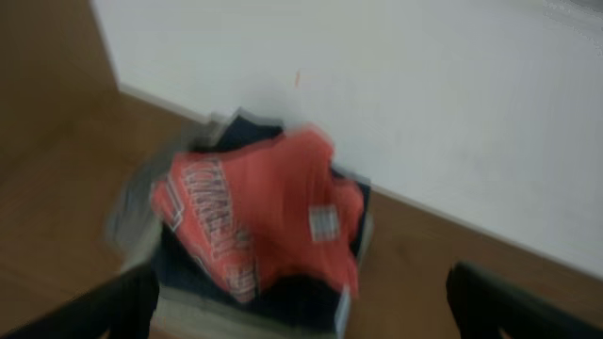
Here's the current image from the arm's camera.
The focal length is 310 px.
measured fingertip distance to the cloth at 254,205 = 27.1 centimetres.
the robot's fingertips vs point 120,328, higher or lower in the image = Higher.
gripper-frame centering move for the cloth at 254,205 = 5.7 centimetres to the left, then 12.4 centimetres down.
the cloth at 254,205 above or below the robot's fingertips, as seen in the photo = Above.
